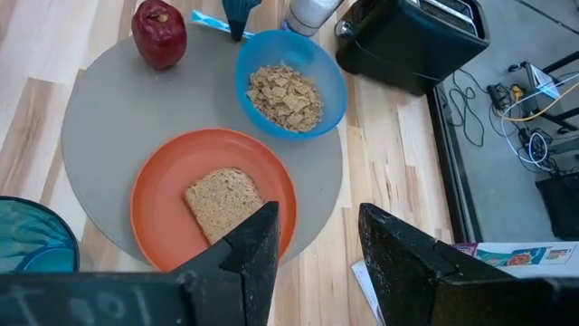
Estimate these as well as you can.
1. What's the straight distance from point (x=98, y=21) over to point (x=365, y=153)?
[A] 28.8 cm
[B] 44.7 cm
[C] 18.6 cm
[B]
2. How much distance separates the camera from point (x=529, y=308)?
[A] 6.1 cm
[B] 2.4 cm
[C] 3.8 cm
[D] 9.6 cm
[C]
3. Depth reading at point (x=433, y=218)?
[A] 390.1 cm
[B] 53.8 cm
[C] 201.6 cm
[D] 104.2 cm
[B]
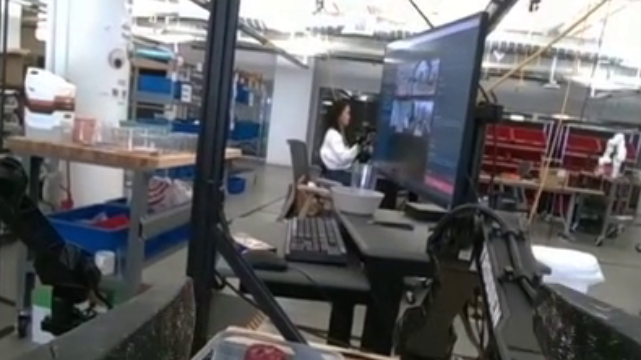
4. What's the straight distance from point (x=412, y=158) over to point (x=275, y=65)?
[A] 186.2 cm
[B] 389.5 cm
[B]
5. How much distance separates the camera from point (x=135, y=323)?
[A] 5.1 cm
[B] 14.5 cm
[C] 8.6 cm
[C]
6. Depth reading at point (x=374, y=51)?
[A] 503.0 cm
[B] 744.3 cm
[A]
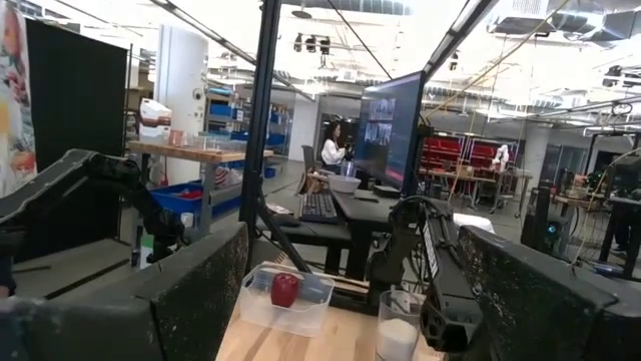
7. What's the straight distance from point (x=361, y=133) over to point (x=214, y=176)?
[A] 67.4 cm
[B] 140.1 cm
[B]
8. How much distance separates the camera from point (x=538, y=295)?
[A] 15.7 cm
[B] 7.7 cm
[C] 3.8 cm
[B]
9. Depth reading at point (x=361, y=133)?
[A] 177.1 cm
[B] 83.5 cm
[A]
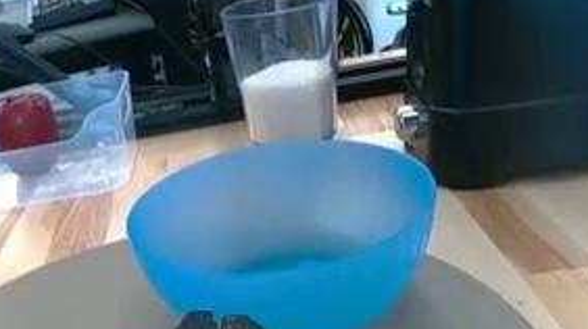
10. What's the straight distance from point (x=157, y=98) over to point (x=553, y=234)?
[A] 55.4 cm
[B] 114.0 cm
[A]
11. How much distance separates the camera from point (x=209, y=105)?
[A] 313.9 cm
[B] 154.7 cm
[C] 76.2 cm
[D] 37.6 cm
[C]
12. Depth reading at point (x=157, y=98)?
[A] 713.5 cm
[B] 87.7 cm
[C] 176.4 cm
[D] 354.7 cm
[B]
